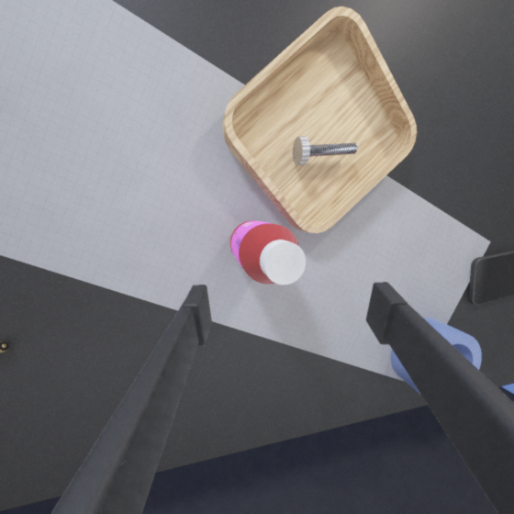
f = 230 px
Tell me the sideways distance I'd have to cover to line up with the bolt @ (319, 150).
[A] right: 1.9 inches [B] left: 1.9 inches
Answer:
A
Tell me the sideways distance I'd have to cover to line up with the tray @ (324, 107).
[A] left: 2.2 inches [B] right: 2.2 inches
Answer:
B
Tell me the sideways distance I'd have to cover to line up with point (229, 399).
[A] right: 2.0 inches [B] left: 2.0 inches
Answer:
B
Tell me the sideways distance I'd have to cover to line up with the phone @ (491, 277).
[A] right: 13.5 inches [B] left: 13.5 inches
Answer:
A
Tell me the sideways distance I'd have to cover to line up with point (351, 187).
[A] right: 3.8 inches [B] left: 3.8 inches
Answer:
A
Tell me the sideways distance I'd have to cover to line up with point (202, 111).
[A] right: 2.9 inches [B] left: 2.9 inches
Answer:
B
